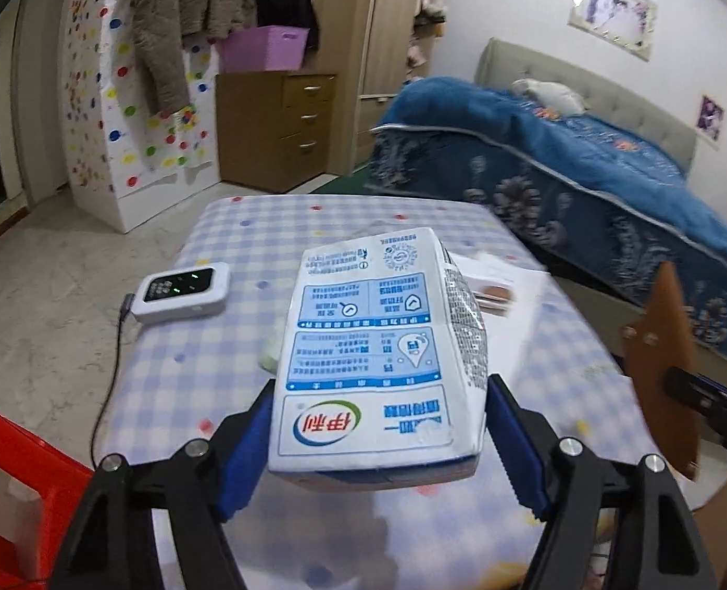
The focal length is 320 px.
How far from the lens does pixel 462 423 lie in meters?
0.083

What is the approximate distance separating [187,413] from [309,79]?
1.475m

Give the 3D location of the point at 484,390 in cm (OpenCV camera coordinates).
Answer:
(3.8, 3.1, 9.4)

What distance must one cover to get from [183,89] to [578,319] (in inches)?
55.96

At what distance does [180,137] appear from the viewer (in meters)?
1.185

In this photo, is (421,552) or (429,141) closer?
(421,552)

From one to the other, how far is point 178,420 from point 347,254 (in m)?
0.161

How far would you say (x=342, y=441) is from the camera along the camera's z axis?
0.284ft

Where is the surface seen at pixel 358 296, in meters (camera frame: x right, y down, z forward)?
(-0.002, 0.001, 0.129)

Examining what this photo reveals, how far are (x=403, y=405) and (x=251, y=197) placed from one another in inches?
17.16

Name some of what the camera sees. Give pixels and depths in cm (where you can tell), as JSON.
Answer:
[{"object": "checked table", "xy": [217, 358], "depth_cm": 22.4}, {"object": "brown case", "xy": [665, 363]}, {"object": "blue-and-white carton", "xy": [379, 363], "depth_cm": 10.5}, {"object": "red chair", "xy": [3, 452]}]

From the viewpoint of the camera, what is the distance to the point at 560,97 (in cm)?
146.4

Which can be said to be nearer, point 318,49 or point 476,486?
point 476,486

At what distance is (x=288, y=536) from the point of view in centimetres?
13.5

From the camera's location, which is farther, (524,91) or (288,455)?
(524,91)

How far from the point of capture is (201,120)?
125.3 cm

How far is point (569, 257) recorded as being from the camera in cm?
57.6

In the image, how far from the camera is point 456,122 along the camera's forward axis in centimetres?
51.2
